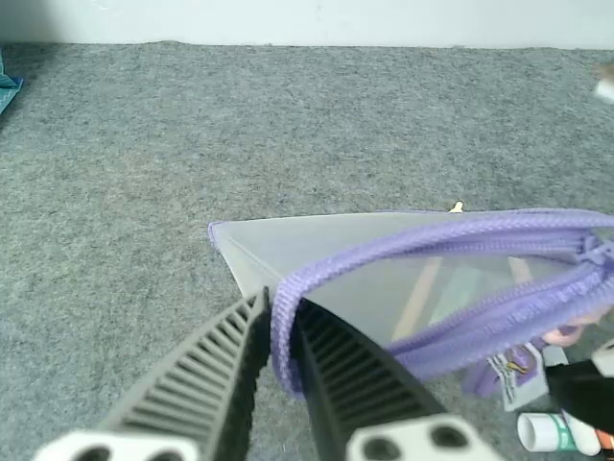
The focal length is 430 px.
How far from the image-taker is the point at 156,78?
0.433 meters

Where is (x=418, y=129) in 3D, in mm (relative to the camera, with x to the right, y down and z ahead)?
(107, -94, 409)

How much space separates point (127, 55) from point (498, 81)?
0.390m

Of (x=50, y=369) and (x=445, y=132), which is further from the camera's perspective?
(x=445, y=132)

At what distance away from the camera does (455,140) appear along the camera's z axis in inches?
15.80

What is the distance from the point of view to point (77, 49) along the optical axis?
455 millimetres

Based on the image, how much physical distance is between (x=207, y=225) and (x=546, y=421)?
0.830ft

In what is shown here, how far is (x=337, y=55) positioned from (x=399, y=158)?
16.3 cm

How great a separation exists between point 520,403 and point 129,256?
0.273m

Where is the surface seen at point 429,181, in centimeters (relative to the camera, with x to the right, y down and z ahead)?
(10.6, -4.1, 37.0)

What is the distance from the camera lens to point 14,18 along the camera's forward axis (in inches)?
17.26

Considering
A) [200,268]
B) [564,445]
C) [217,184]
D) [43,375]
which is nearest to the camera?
[564,445]

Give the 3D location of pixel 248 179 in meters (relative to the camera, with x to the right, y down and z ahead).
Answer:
(-0.047, -0.042, 0.361)

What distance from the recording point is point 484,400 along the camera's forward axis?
26.4cm

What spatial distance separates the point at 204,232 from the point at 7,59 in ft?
1.017

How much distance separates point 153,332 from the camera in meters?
0.279

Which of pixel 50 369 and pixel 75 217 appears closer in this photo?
pixel 50 369

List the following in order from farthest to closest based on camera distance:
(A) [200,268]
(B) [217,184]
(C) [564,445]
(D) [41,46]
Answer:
1. (D) [41,46]
2. (B) [217,184]
3. (A) [200,268]
4. (C) [564,445]

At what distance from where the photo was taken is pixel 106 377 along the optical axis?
0.261 meters

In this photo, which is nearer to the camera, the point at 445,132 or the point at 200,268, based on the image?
the point at 200,268

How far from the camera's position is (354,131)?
15.84 inches

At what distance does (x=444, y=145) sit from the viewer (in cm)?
39.7
